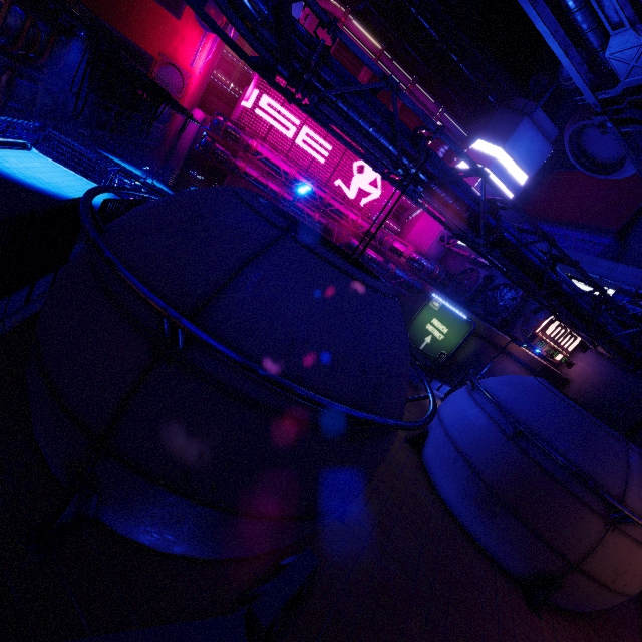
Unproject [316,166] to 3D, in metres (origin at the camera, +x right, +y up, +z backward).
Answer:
(-0.55, 18.74, -38.81)

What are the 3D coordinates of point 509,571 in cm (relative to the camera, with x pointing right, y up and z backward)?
(562, -748, -959)

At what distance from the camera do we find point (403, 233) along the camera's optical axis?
145ft

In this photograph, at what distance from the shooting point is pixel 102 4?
35.8 meters

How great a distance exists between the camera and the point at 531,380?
1183 centimetres

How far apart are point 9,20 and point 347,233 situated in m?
28.7

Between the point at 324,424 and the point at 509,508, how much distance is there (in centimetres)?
841

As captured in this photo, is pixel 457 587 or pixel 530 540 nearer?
pixel 457 587

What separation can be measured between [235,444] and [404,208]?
4662cm

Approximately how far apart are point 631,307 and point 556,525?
62.9ft

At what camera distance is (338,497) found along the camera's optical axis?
17.0 ft

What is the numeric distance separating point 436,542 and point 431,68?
178ft

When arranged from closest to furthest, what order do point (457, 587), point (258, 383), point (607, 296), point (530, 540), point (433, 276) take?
point (258, 383) → point (457, 587) → point (530, 540) → point (607, 296) → point (433, 276)

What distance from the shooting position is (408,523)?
29.5 feet

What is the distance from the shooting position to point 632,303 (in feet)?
70.1

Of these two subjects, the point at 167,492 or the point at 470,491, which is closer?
the point at 167,492

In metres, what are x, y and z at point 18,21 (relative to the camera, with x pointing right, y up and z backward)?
(-13.01, 12.88, -13.80)

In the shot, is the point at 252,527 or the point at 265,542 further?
the point at 265,542

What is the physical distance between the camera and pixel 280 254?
4660mm

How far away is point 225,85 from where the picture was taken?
189ft

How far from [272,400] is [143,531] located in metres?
2.77

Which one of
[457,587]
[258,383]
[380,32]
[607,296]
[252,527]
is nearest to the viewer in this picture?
[258,383]

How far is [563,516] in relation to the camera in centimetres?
881
